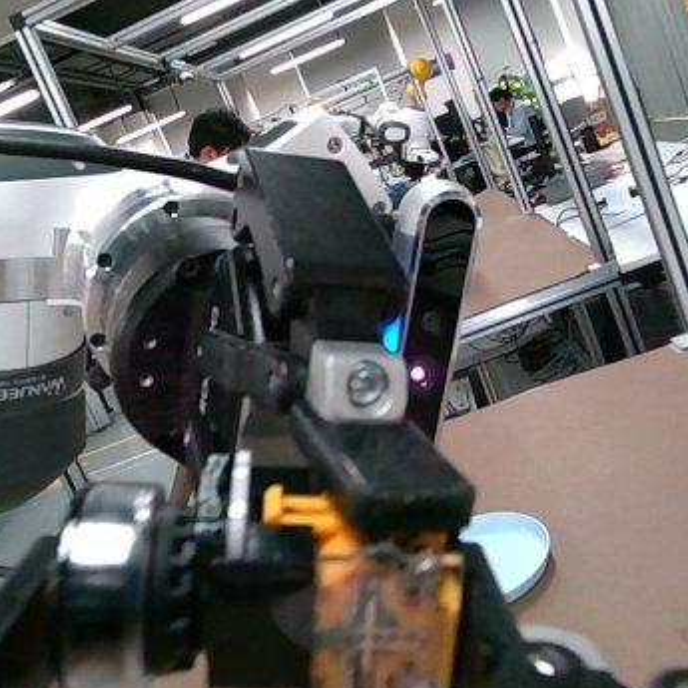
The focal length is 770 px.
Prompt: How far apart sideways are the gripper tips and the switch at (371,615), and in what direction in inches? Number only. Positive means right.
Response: +0.7

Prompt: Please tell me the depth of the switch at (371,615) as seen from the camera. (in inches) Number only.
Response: 4.7

